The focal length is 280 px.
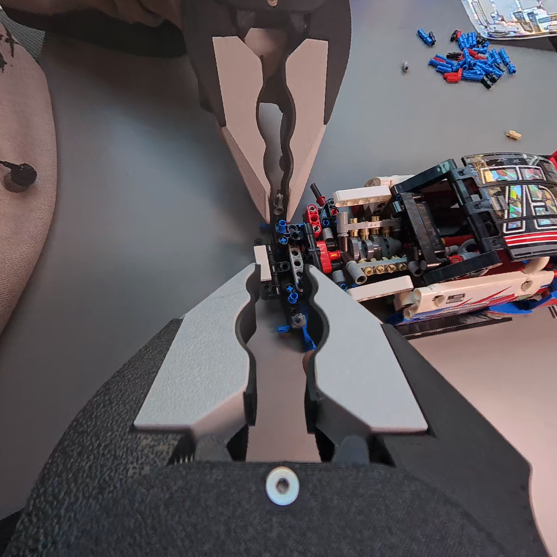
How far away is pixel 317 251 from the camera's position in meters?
0.181

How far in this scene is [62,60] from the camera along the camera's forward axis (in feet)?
0.857

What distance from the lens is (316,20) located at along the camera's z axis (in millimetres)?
158

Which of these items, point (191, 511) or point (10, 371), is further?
point (10, 371)

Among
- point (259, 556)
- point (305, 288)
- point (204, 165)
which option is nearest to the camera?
point (259, 556)

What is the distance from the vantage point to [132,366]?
0.077 m

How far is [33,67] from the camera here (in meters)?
0.245

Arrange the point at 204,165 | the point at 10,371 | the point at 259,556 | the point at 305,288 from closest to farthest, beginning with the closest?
the point at 259,556 → the point at 305,288 → the point at 10,371 → the point at 204,165

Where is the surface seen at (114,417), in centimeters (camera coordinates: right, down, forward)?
(-3.8, 3.3, 6.4)

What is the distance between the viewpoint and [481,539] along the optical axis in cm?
4.0

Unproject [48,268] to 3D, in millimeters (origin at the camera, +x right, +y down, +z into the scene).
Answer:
(-153, -6, 190)

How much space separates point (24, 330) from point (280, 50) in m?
0.234

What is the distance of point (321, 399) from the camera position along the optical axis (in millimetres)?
68

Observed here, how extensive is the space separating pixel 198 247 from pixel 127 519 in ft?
0.582

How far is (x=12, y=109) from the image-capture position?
8.38 inches

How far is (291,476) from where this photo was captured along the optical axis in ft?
0.163

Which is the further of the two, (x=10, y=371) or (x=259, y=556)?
(x=10, y=371)

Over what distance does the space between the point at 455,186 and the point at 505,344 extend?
0.420 ft

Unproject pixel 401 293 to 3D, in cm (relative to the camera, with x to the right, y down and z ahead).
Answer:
(7.8, 1.1, 17.2)

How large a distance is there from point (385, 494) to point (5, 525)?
0.190 metres

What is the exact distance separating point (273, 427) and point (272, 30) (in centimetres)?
23.6

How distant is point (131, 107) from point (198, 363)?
26.3 centimetres
